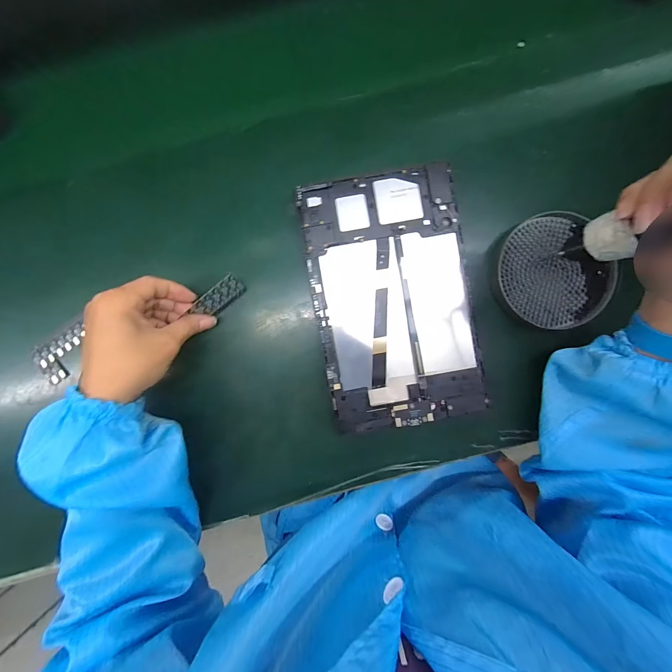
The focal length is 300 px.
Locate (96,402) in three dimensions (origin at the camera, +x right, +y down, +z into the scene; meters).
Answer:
(-0.175, 0.049, 0.219)

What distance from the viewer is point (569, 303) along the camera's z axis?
0.305 m

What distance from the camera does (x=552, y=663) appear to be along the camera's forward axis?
176 mm

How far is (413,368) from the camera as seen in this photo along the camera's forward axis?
0.290m

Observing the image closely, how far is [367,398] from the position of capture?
0.291 m

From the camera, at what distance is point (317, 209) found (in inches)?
11.10

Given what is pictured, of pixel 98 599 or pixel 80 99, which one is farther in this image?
pixel 80 99

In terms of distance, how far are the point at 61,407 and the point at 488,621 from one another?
0.336 metres

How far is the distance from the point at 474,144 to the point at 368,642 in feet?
1.474

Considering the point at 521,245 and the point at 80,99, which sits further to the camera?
the point at 80,99

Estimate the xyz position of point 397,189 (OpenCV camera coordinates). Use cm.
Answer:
(5.8, -13.9, 28.4)

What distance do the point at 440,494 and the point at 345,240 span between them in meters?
0.304

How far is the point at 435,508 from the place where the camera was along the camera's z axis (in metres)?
0.332

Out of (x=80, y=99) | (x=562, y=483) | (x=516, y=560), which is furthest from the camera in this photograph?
(x=80, y=99)

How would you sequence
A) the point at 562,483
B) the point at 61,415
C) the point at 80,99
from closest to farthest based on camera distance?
the point at 61,415 < the point at 562,483 < the point at 80,99

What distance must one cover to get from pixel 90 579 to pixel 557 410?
0.417 m

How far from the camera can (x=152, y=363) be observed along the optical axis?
0.804 feet

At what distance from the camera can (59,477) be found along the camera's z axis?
20.3 centimetres

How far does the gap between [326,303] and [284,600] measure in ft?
0.780

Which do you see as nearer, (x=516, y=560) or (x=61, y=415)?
(x=61, y=415)

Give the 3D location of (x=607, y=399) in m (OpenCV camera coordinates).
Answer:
(0.220, 0.051, 0.243)

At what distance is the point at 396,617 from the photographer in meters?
0.198

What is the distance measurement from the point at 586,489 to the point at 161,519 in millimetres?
373
